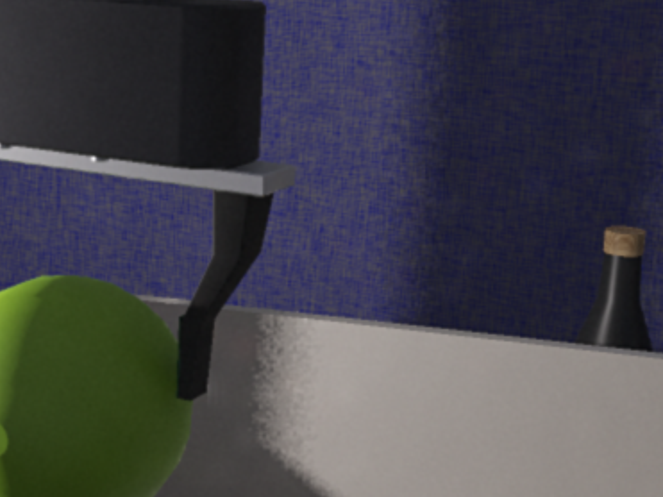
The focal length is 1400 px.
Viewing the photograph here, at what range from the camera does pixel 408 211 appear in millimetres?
1472

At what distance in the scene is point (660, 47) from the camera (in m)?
1.329

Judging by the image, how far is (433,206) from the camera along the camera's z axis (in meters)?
1.459

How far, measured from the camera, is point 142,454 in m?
0.402

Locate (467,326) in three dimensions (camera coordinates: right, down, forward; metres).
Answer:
(0.140, 0.081, 1.466)

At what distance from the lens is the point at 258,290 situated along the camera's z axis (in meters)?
1.572

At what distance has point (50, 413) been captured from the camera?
0.389m

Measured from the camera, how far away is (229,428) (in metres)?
1.069

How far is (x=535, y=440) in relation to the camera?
101.5 cm

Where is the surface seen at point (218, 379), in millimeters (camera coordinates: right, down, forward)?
(-86, 100, 1063)

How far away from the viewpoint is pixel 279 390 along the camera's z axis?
105.3 cm
